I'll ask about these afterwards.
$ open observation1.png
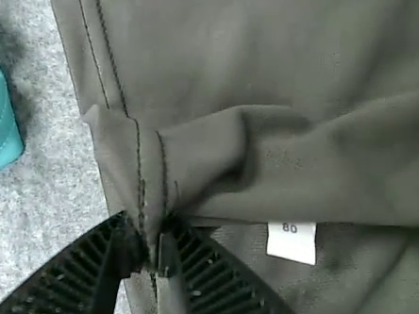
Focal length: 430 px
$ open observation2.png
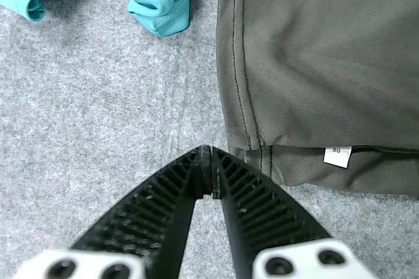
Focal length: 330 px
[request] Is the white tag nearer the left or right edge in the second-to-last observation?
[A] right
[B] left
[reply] A
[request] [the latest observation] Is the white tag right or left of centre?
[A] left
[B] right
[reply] B
